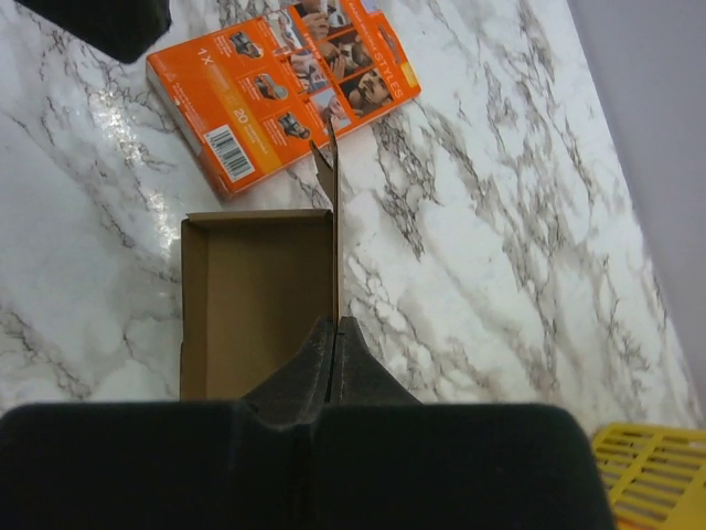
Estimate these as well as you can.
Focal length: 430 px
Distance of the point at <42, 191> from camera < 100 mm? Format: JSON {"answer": false}
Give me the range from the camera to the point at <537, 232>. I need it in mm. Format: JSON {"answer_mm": 446}
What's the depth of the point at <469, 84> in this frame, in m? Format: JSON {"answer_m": 0.420}
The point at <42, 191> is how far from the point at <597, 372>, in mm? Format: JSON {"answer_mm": 526}
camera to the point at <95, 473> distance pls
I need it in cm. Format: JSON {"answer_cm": 3.1}
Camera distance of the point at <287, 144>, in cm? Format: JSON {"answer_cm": 30.4}
